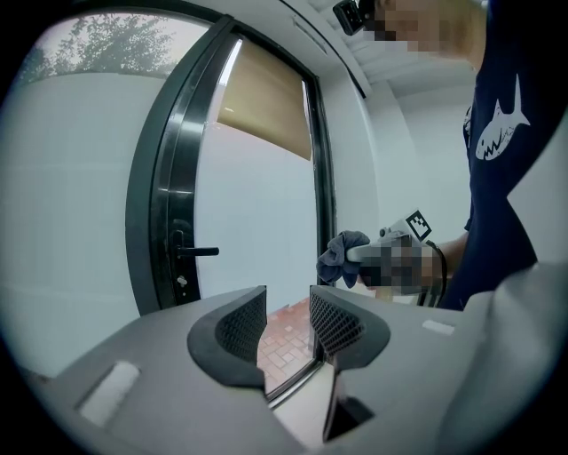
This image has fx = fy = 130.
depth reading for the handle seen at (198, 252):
34.5 centimetres
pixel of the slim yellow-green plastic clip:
slim yellow-green plastic clip not found
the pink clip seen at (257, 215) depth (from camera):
not visible
